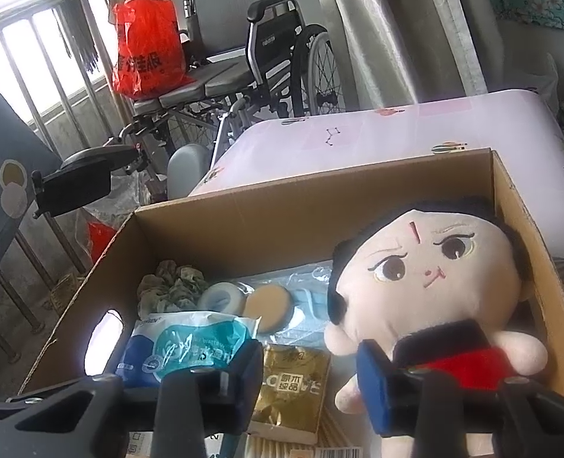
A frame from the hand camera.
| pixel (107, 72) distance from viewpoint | 214 centimeters |
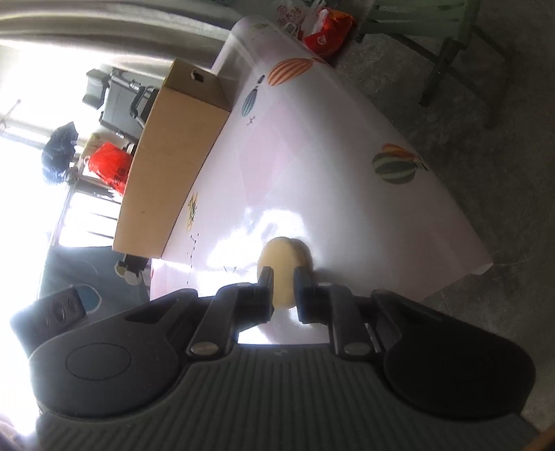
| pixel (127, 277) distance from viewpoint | 169 centimeters |
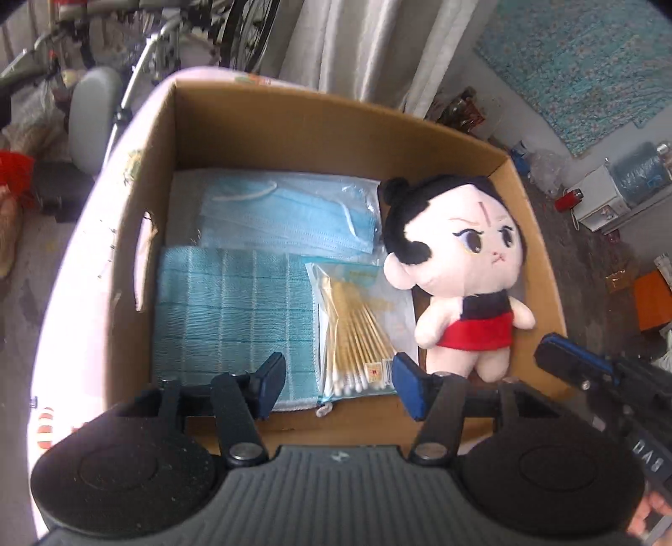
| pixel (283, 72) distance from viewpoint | 99 centimeters |
